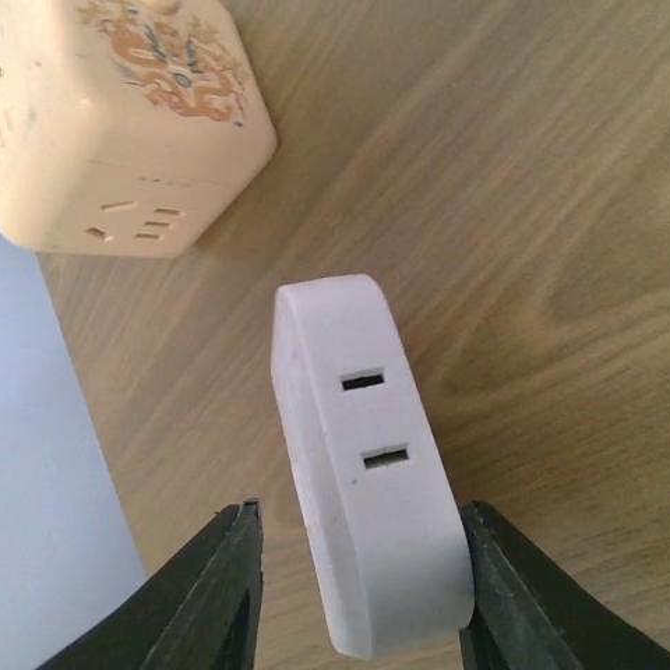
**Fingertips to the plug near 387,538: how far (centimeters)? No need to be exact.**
Approx. 2 centimeters.

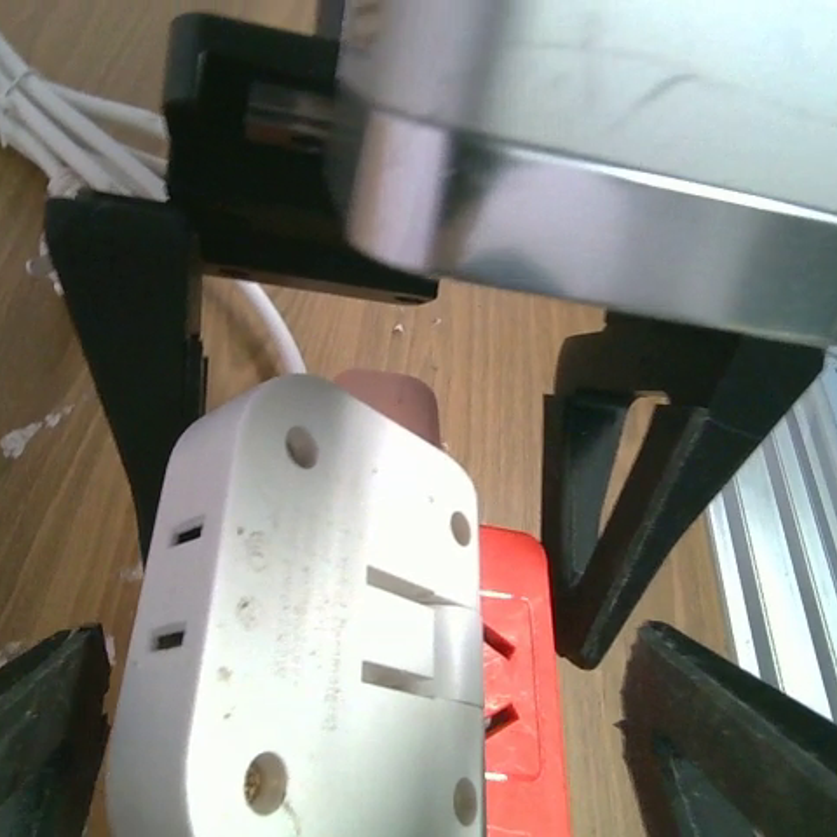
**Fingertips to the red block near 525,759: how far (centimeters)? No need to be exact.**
Approx. 4 centimeters.

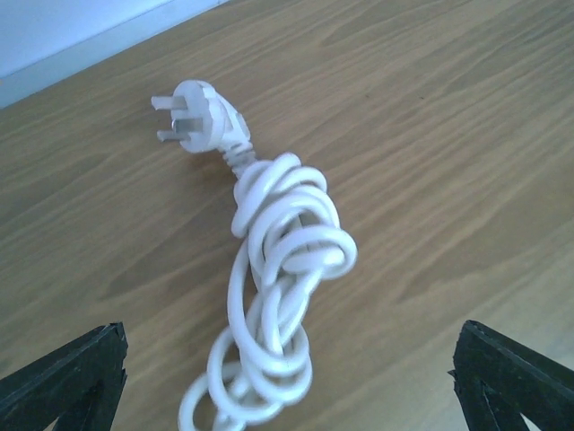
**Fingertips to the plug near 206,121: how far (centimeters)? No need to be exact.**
Approx. 11 centimeters.

